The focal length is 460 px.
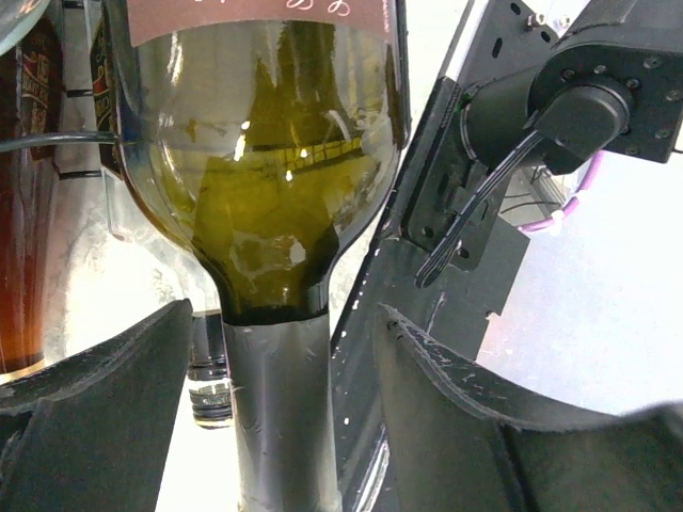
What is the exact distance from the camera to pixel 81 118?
0.688ft

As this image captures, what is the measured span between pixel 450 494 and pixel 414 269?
257 millimetres

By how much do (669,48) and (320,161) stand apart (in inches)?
7.12

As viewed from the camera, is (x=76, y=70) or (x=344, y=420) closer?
(x=76, y=70)

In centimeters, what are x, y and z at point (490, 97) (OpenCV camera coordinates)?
(9.5, -10.2, 30.4)

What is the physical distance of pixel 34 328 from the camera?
0.186 m

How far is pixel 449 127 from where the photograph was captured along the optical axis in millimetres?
325

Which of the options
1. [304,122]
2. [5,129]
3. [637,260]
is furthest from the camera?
[637,260]

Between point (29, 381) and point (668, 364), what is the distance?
0.558 meters

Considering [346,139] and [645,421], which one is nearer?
[645,421]

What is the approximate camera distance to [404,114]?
0.119 metres

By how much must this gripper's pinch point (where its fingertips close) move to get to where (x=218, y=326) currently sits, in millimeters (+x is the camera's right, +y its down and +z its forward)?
(-35, 13, 50)

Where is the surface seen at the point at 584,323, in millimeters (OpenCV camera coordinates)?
(208, 59, 415)

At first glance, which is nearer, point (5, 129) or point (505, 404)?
point (505, 404)

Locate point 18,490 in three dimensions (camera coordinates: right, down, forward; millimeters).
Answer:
(-43, 31, 57)

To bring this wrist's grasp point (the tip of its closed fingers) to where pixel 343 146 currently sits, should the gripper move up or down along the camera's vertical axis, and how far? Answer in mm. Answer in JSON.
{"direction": "up", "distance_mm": 43}

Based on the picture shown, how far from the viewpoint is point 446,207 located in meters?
0.325

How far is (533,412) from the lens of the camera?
67 millimetres

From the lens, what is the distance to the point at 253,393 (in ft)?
0.376

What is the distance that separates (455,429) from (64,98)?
0.209 m

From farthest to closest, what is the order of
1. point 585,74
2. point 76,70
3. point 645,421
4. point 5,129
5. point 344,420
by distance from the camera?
point 344,420 → point 585,74 → point 76,70 → point 5,129 → point 645,421

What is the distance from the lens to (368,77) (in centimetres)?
10.2

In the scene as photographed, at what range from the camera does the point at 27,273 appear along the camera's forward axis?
180 mm

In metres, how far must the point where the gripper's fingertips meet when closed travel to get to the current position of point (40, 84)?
0.142

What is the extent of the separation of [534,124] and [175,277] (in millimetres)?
213

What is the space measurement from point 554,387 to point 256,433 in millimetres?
354

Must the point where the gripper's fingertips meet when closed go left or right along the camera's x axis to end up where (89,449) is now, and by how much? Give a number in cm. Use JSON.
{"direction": "left", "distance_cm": 2.3}
